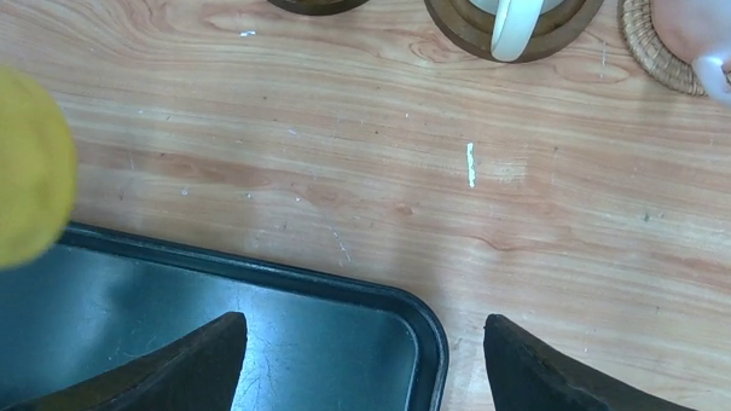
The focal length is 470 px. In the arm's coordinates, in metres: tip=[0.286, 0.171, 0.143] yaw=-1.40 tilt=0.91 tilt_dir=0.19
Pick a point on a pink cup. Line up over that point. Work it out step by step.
Pink cup: at (712, 28)
Spot straight below the gripper: (377, 309)
Error right in the image ≈ 0.165 m
Error up in the image ≈ 0.140 m
Image right, in the arm's axes = (cos(yaw), sin(yaw)) = (cos(-1.40), sin(-1.40)) = (0.170, -0.985)
Image up, in the arm's axes = (-sin(yaw), cos(yaw)) = (0.985, 0.170)
Move = error right * image right + error up * image up = 0.165 * (0.170, -0.985) + 0.140 * (0.985, 0.170) = (0.166, -0.139) m
Goal = tip + move = (0.286, 0.171) + (0.166, -0.139) = (0.452, 0.032) m
Length of the move = sqrt(0.166^2 + (-0.139)^2) = 0.217 m
Lined up before moving (within 0.02 m)? 0.217 >= 0.02, so no
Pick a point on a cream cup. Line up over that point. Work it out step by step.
Cream cup: at (517, 3)
Spot straight below the gripper: (377, 309)
Error right in the image ≈ 0.062 m
Error up in the image ≈ 0.133 m
Image right, in the arm's axes = (cos(yaw), sin(yaw)) = (cos(-1.40), sin(-1.40)) = (0.170, -0.985)
Image up, in the arm's axes = (-sin(yaw), cos(yaw)) = (0.985, 0.170)
Move = error right * image right + error up * image up = 0.062 * (0.170, -0.985) + 0.133 * (0.985, 0.170) = (0.142, -0.038) m
Goal = tip + move = (0.286, 0.171) + (0.142, -0.038) = (0.428, 0.133) m
Length of the move = sqrt(0.142^2 + (-0.038)^2) = 0.147 m
Lined up before moving (within 0.02 m)? 0.147 >= 0.02, so no
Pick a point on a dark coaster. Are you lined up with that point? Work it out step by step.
Dark coaster: at (474, 33)
Spot straight below the gripper: (377, 309)
Error right in the image ≈ 0.055 m
Error up in the image ≈ 0.159 m
Image right, in the arm's axes = (cos(yaw), sin(yaw)) = (cos(-1.40), sin(-1.40)) = (0.170, -0.985)
Image up, in the arm's axes = (-sin(yaw), cos(yaw)) = (0.985, 0.170)
Move = error right * image right + error up * image up = 0.055 * (0.170, -0.985) + 0.159 * (0.985, 0.170) = (0.166, -0.027) m
Goal = tip + move = (0.286, 0.171) + (0.166, -0.027) = (0.452, 0.144) m
Length of the move = sqrt(0.166^2 + (-0.027)^2) = 0.168 m
Lined up (within 0.02 m)? 0.168 >= 0.02, so no
